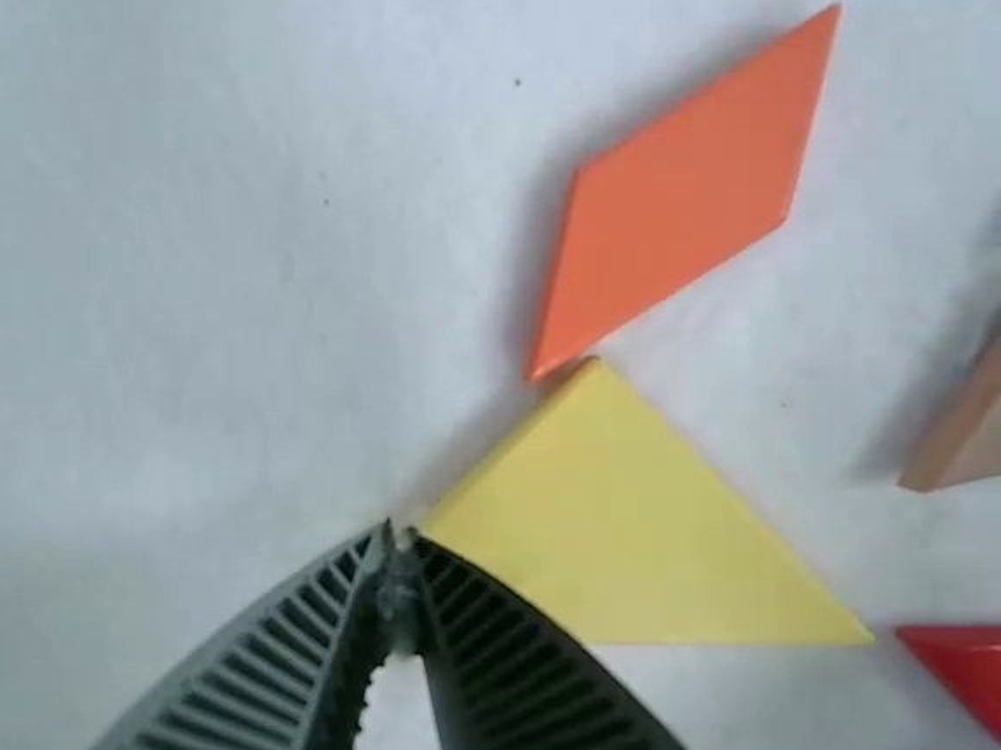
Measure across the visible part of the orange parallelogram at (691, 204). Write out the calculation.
Actual size: about 2.5 cm
Edges: (640, 125), (727, 260)
Size in the image = sqrt((727 - 640)^2 + (260 - 125)^2) = 161 px
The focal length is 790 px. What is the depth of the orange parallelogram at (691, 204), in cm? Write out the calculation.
Depth = focal length * actual size / size in the image = 790 * 2.5 / 161 = 12.3 cm
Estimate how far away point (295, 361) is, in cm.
13.6
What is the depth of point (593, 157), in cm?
13.2
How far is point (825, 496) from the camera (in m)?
0.14
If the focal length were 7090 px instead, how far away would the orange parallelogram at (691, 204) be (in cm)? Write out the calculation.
Depth = focal length * actual size / size in the image = 7090 * 2.5 / 161 = 110.1 cm
